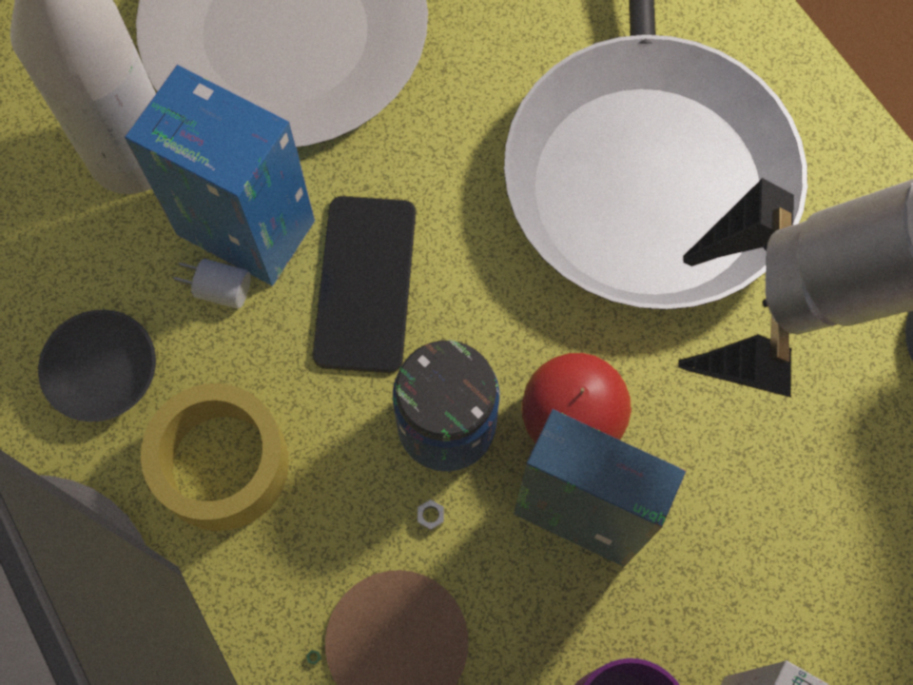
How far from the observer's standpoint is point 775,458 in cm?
94.0

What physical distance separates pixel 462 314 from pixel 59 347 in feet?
1.042

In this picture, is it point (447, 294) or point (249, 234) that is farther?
point (447, 294)

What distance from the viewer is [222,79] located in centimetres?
103.8

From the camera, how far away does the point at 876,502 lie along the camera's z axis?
92.9 centimetres

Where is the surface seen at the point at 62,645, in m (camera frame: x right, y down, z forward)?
(-0.136, 0.105, 0.421)

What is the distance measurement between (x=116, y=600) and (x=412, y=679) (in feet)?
1.250

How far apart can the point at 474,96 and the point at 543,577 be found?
16.07 inches

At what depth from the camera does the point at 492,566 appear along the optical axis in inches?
35.95

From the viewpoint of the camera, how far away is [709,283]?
3.198ft

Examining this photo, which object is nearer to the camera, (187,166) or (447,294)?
(187,166)

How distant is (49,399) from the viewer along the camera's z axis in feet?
3.058

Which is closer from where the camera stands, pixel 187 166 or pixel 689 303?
pixel 187 166

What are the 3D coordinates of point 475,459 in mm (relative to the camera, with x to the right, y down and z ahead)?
(14, 89, 922)

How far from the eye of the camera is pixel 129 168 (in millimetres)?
968

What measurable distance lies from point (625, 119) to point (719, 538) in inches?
14.04

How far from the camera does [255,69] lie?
1041 millimetres
